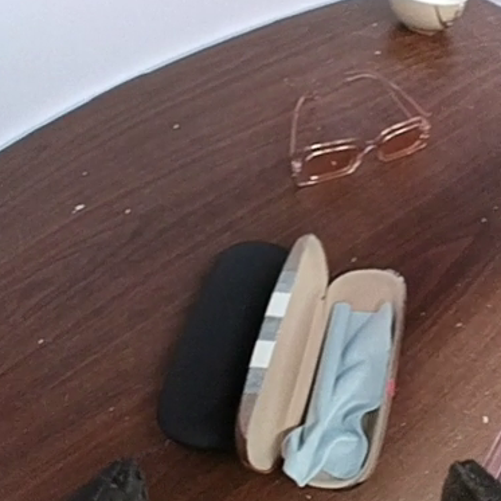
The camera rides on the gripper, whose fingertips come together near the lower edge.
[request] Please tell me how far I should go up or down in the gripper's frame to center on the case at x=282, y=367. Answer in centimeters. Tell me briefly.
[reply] The gripper should go 8.3 centimeters down.
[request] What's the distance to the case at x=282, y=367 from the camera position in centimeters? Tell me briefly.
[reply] Roughly 26.3 centimeters.
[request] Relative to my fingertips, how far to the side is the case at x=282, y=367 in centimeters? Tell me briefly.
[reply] 0.7 centimeters left.
